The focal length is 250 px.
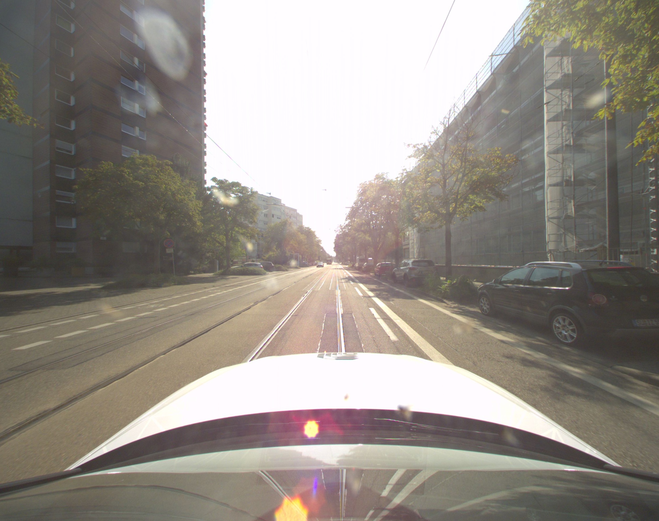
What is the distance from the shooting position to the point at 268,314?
7025 millimetres

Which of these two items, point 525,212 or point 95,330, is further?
point 525,212

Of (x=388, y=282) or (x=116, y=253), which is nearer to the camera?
(x=388, y=282)

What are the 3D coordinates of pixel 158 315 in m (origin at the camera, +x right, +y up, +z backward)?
(-5.08, -1.62, -7.14)

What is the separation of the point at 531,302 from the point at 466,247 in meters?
28.5

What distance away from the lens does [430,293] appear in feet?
35.3

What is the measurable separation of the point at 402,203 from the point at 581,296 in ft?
48.2

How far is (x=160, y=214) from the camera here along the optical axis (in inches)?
568

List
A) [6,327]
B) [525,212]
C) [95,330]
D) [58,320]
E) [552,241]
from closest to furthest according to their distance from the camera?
[95,330], [6,327], [58,320], [552,241], [525,212]

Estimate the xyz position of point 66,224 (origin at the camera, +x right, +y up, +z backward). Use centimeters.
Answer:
(-3028, 389, -2790)

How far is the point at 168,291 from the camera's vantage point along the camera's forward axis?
1361 centimetres

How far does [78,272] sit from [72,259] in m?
7.39

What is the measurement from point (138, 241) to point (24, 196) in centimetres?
2160

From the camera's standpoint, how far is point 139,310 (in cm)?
814

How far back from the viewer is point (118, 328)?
18.8ft

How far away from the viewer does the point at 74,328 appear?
598 centimetres

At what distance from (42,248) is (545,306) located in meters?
43.5

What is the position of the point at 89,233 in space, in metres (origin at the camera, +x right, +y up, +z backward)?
(-25.86, 2.70, -26.11)

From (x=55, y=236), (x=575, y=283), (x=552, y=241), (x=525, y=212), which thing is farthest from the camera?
(x=55, y=236)

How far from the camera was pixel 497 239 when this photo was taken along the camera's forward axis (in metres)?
25.0

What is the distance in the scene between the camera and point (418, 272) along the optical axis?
13979 mm

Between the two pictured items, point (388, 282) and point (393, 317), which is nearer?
point (393, 317)

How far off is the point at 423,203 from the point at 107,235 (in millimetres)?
32777
